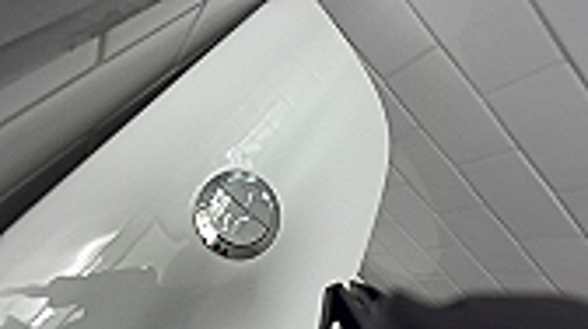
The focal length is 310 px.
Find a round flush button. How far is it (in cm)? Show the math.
Position in the image: (236, 211)
Edges: (206, 185), (268, 247)
Span in pixels = √((268 − 206)² + (247 − 185)²) = 88 px
Physical span ≈ 5.9 cm
Depth = focal length × physical span / span in pixels = 310 × 5.9 / 88 = 20.8 cm
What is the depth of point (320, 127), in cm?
26.9
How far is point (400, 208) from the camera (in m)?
0.518
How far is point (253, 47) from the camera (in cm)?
25.8
